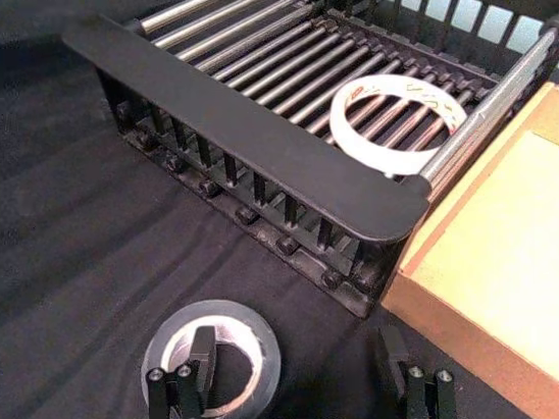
For the brown box at 505,257 and the silver tape at 266,351, how much farther from the camera is the first? Measure in cm. 6 cm
distance from camera to the surface at 368,133? Measure in cm. 28 cm
Tell me: the white tape at 398,121 or the black box at 250,123, which is nearer the camera? the black box
Estimate, in the real 3D scene, the distance from the silver tape at 266,351 to the brown box at 505,257. Measure in cm. 15 cm
How far off is the surface at 142,137 from whoever took this picture? Measure in cm. 28 cm
Of the surface at 358,139 and the surface at 61,45, is the latter farther from the camera? yes
